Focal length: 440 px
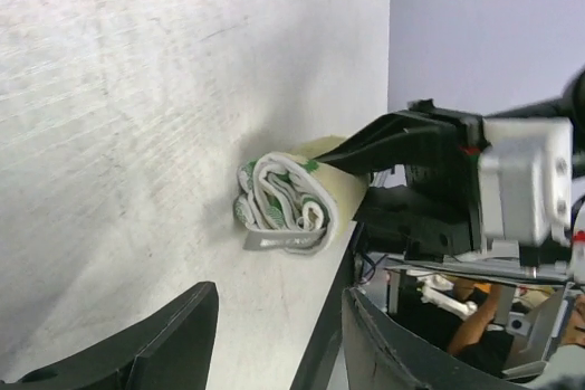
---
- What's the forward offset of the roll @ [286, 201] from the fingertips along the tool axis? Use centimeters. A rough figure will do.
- 9 centimeters.
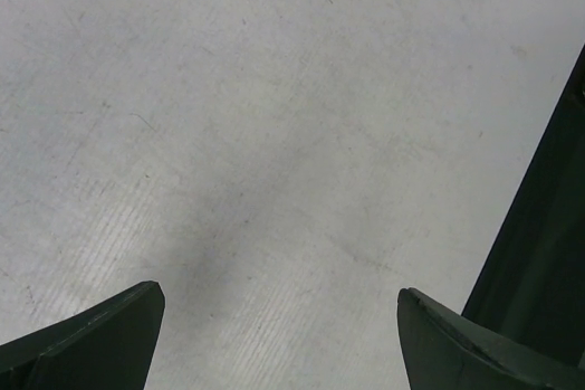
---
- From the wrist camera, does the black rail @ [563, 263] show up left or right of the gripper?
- Right.
